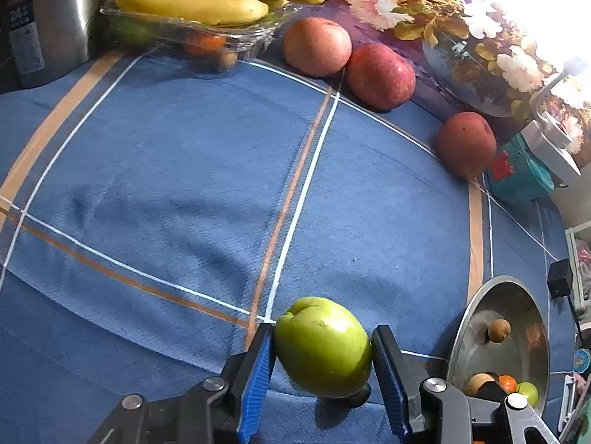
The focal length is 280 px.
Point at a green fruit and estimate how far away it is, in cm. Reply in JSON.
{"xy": [323, 349], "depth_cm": 10.3}
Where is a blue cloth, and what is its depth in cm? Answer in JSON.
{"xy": [155, 208], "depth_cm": 16.3}
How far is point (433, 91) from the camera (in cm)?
30.6
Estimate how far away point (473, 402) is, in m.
0.07
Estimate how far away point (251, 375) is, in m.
0.08
